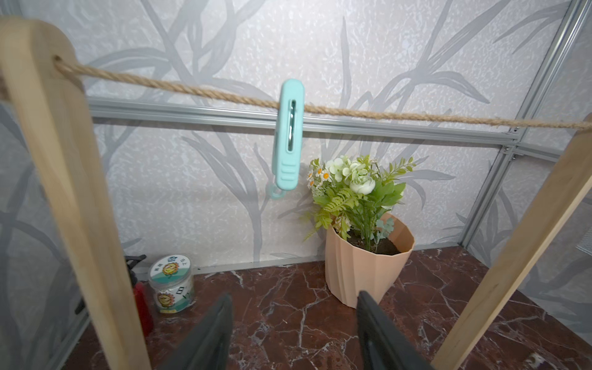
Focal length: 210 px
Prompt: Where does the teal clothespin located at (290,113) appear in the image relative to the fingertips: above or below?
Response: above

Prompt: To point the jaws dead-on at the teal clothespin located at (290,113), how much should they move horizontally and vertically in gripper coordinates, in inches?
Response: left 0.1 and up 2.7

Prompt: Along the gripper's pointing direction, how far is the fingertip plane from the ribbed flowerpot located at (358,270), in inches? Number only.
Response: 9.9

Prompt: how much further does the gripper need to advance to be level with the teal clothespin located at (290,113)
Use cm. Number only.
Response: 5.8

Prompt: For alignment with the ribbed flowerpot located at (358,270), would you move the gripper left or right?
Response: right

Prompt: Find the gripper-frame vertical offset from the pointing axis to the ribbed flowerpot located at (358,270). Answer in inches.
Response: down 10.4

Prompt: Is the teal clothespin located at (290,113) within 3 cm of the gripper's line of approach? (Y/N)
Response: N

